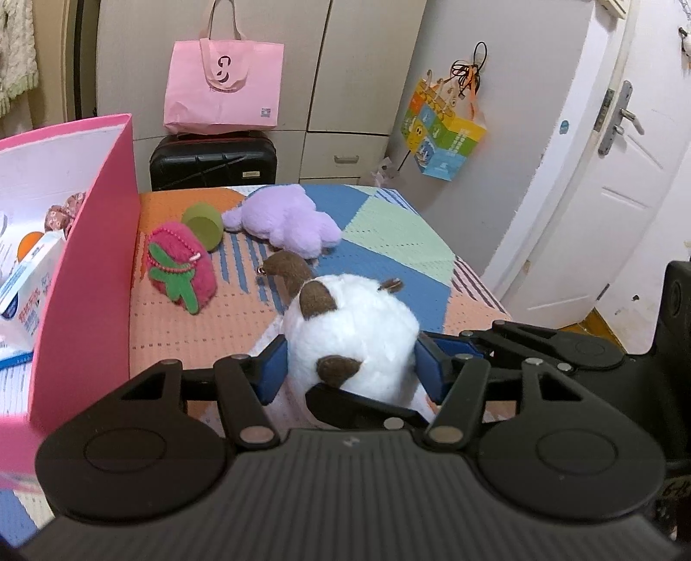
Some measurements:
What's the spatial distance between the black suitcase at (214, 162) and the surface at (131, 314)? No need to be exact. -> 66cm
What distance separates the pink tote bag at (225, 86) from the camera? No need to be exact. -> 72cm
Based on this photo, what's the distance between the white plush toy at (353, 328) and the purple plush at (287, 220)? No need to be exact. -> 17cm
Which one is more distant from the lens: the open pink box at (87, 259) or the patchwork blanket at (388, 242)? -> The patchwork blanket
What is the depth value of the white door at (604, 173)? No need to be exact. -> 66cm
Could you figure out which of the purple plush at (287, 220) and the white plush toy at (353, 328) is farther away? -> The purple plush
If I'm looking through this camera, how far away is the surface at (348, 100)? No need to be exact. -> 103cm
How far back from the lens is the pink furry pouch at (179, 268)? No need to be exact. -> 20cm
